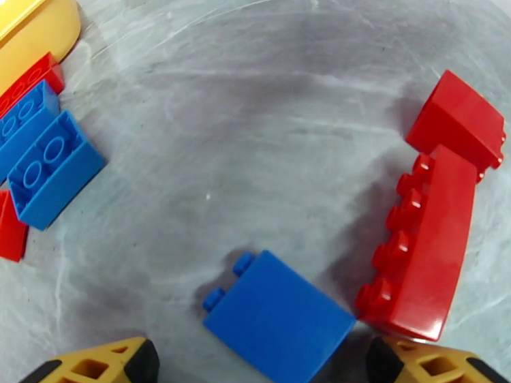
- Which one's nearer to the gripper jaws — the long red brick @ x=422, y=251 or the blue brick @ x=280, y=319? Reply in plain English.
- Should be the blue brick.
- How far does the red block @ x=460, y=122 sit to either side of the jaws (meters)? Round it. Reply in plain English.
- Probably 0.08 m right.
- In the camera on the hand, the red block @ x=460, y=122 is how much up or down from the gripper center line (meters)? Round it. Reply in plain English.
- Should be 0.08 m up.
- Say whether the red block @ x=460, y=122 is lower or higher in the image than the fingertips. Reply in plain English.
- In the image, the red block @ x=460, y=122 appears higher than the fingertips.
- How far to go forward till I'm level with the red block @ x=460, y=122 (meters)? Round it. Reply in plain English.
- 0.04 m forward.
